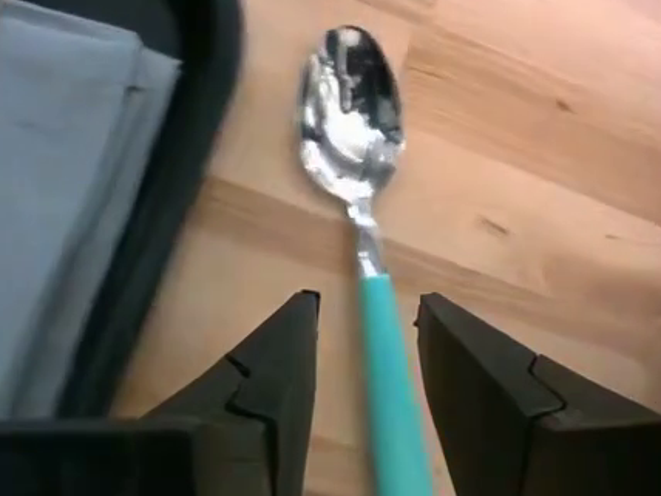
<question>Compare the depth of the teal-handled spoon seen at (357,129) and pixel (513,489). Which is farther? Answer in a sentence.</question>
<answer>Depth comparison of the teal-handled spoon seen at (357,129) and pixel (513,489): the farther is the teal-handled spoon seen at (357,129).</answer>
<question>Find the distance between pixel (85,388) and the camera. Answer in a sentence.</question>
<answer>Measured from the camera, pixel (85,388) is 14.7 centimeters away.</answer>
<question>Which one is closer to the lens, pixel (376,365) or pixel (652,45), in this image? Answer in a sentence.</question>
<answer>Checking pixel (376,365) against pixel (652,45), the one with less depth is pixel (376,365).</answer>
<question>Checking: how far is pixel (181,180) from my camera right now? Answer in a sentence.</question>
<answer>Measured from the camera, pixel (181,180) is 15.5 centimeters away.</answer>
